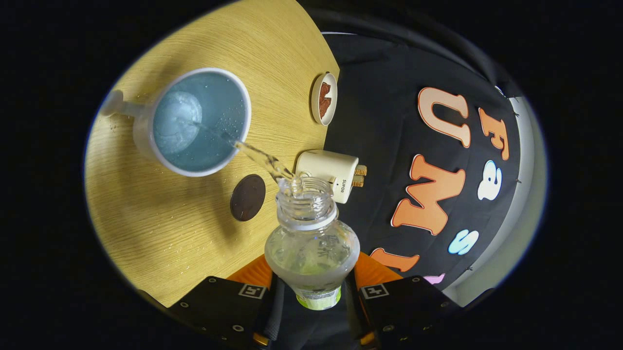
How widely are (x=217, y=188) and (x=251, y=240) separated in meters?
0.204

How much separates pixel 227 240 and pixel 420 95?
918 mm

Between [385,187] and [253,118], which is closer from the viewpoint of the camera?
[253,118]

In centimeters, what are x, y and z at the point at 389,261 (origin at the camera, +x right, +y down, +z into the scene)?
(38.5, 47.9, 67.1)

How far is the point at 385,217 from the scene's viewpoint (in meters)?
0.645

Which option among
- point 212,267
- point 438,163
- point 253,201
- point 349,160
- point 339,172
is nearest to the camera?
point 212,267

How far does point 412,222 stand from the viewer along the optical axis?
0.607 m

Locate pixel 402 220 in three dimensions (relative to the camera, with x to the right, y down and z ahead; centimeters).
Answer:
(38.9, 20.1, 62.1)

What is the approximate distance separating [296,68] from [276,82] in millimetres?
98

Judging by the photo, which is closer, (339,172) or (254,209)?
(254,209)

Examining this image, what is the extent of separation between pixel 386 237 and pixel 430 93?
0.831m

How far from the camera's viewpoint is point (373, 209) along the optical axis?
2.151 feet

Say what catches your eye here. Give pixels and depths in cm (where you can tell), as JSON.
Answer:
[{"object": "dark coaster", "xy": [247, 197], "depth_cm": 28.9}, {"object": "small dish", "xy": [324, 98], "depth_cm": 47.1}, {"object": "bottle", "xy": [311, 243], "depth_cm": 8.7}, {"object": "cup", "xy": [197, 121], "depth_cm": 11.9}, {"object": "cream appliance", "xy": [328, 179]}, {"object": "table", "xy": [160, 243]}]

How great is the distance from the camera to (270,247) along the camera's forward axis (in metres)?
0.096

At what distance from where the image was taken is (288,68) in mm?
257

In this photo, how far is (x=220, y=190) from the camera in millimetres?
213

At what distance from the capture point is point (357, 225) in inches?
27.13

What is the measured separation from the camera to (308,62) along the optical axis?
0.321 metres
